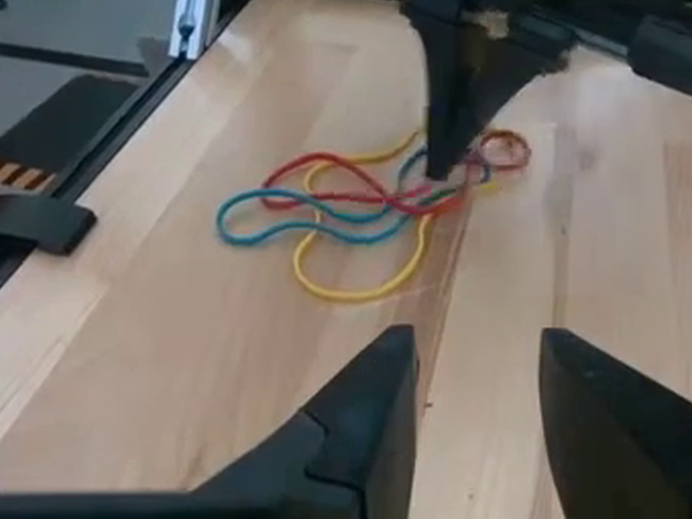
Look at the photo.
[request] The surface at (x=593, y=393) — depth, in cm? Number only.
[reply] 7.9
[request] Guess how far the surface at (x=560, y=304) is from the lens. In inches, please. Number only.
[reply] 10.6
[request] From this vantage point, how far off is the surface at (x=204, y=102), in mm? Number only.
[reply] 384
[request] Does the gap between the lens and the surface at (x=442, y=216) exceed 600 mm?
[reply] No.
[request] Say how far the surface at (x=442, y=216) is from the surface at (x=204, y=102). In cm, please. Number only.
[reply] 16.2
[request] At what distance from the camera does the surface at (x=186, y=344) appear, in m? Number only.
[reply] 0.265
